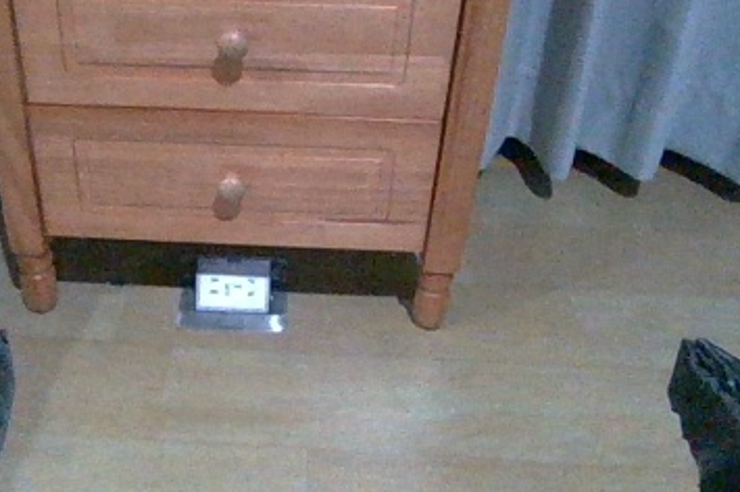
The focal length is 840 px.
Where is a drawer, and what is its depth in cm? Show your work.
Location: (136, 26)
Opposite edges: (14, 22), (456, 39)
Apparent size = sqrt((456 - 14)**2 + (39 - 22)**2) = 442 px
Real size ~ 36.2 cm
Distance = focal length * real size / apparent size = 840 * 36.2 / 442 = 68.8 cm
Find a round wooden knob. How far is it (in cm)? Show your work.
Location: (234, 44)
Opposite edges: (227, 81), (235, 29)
Apparent size = sqrt((235 - 227)**2 + (81 - 29)**2) = 53 px
Real size ~ 4.5 cm
Distance = focal length * real size / apparent size = 840 * 4.5 / 53 = 71.3 cm
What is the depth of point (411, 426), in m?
0.766
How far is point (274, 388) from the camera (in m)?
0.800
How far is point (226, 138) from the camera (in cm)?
73.7
